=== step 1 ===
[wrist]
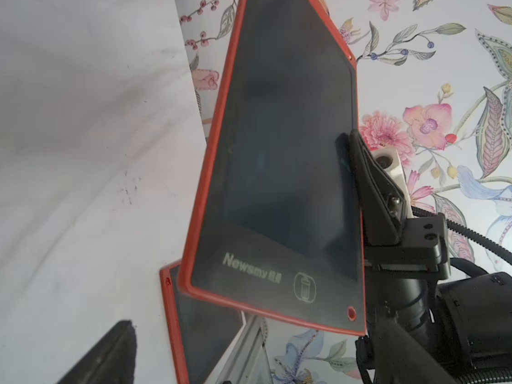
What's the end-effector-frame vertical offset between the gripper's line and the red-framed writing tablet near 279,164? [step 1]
0.020m up relative to the gripper axis.
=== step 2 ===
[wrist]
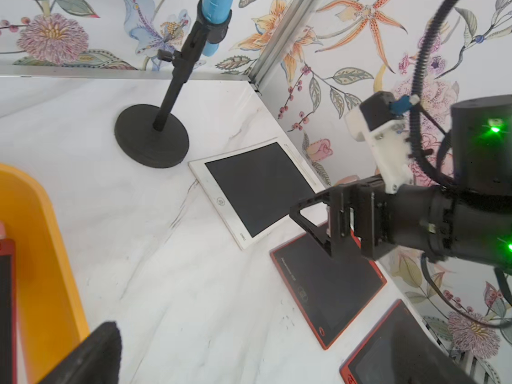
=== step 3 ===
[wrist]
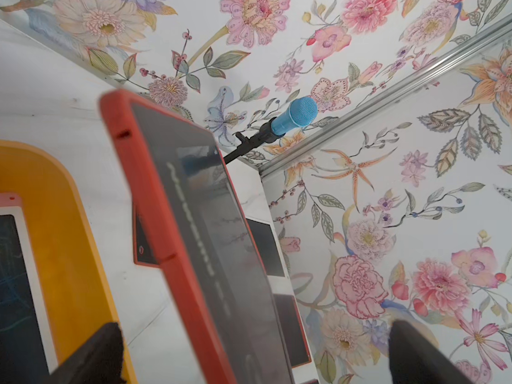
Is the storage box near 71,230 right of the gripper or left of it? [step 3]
Left.
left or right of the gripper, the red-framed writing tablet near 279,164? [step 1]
Going by the photo, right.
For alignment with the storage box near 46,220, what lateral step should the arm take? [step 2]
Looks like 0.180m to the left.
